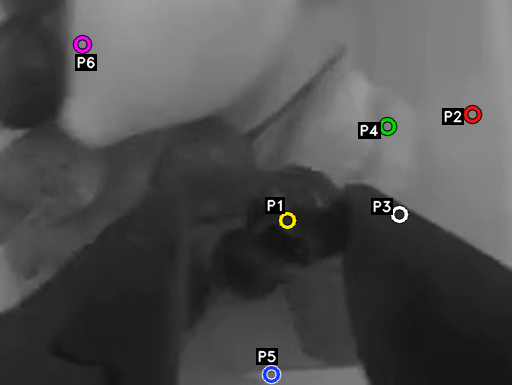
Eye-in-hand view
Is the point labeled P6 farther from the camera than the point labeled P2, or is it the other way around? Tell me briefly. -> Probably the point labeled P2.
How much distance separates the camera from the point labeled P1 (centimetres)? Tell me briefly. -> 11.4 cm.
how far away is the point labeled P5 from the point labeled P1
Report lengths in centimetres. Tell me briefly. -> Roughly 4.3 cm in a straight line.
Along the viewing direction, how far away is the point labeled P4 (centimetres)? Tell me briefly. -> 14.3 cm or so.
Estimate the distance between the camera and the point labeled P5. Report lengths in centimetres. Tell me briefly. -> About 14.5 cm from the camera.
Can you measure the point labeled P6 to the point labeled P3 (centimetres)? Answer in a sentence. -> I get 7.0 cm.
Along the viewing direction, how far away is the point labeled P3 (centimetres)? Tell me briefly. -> Close to 9.3 cm.
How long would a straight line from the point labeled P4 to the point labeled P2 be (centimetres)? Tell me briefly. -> Just about 2.2 cm.
